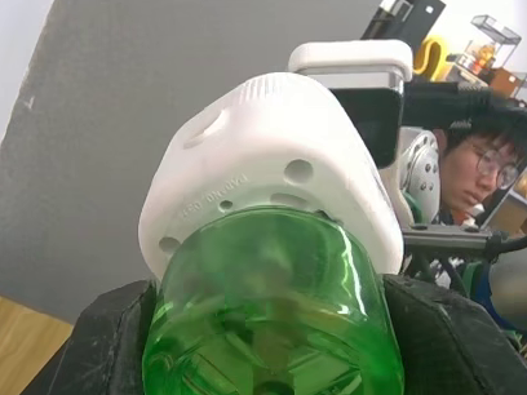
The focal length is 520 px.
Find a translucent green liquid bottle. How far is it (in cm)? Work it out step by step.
Location: (274, 368)
Endpoints: (149, 337), (393, 337)
Size in pixels = 393 - 149 = 244 px
True size ~ 3.9 cm
Depth = focal length * true size / size in pixels = 520 * 3.9 / 244 = 8.3 cm
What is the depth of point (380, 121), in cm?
17.9
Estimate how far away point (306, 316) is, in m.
0.08
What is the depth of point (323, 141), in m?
0.10
